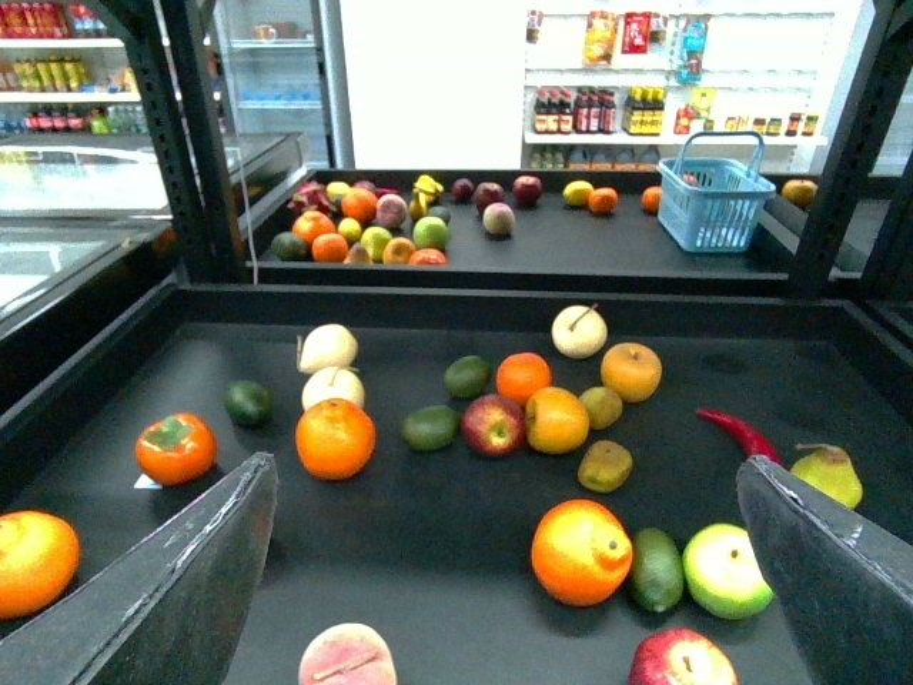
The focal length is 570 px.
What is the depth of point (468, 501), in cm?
67.5
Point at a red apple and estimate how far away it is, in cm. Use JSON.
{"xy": [492, 421], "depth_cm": 71.7}
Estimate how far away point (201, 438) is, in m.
0.69
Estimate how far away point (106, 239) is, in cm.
103.3
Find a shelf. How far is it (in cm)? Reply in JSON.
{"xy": [430, 535], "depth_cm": 63.3}
